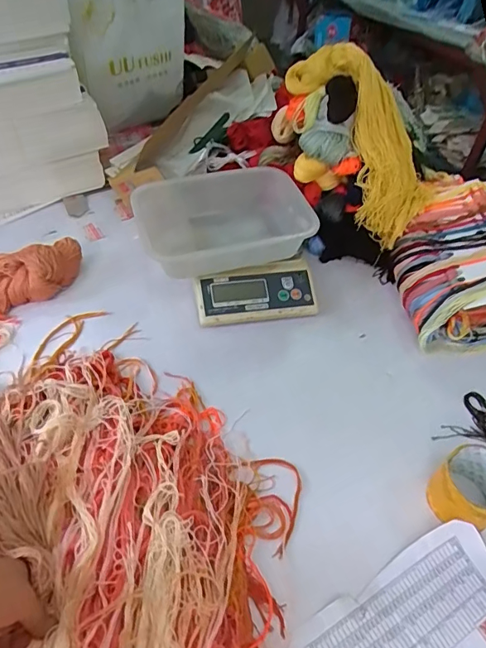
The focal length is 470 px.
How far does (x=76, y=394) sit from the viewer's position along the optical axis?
0.629 metres

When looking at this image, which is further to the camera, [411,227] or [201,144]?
[201,144]

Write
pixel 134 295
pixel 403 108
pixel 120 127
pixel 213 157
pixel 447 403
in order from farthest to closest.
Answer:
pixel 120 127
pixel 213 157
pixel 403 108
pixel 134 295
pixel 447 403

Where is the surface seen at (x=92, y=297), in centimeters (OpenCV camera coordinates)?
(-25.6, -4.5, 78.7)

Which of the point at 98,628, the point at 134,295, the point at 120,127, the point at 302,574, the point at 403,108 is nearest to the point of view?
the point at 98,628

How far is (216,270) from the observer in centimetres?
75.6

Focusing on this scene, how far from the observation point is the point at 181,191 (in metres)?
0.818

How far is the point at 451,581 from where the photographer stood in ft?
1.785

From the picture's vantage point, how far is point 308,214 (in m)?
0.787

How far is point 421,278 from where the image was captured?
78.1 cm

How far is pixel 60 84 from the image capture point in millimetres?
820

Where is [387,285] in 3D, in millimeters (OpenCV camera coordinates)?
(270, -73, 871)

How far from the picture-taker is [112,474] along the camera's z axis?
552 mm

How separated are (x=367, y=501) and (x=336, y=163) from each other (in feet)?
1.846

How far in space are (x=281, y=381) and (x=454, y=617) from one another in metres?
0.360

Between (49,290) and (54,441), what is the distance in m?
0.290

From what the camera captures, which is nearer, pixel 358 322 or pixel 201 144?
pixel 358 322

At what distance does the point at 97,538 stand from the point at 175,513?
0.087 metres

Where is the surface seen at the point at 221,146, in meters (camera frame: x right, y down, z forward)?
(-0.046, -0.379, 0.986)

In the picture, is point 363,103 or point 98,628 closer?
point 98,628

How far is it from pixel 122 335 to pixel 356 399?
1.238 ft

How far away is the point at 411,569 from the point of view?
0.549 meters

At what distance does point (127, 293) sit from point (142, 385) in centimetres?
18.2
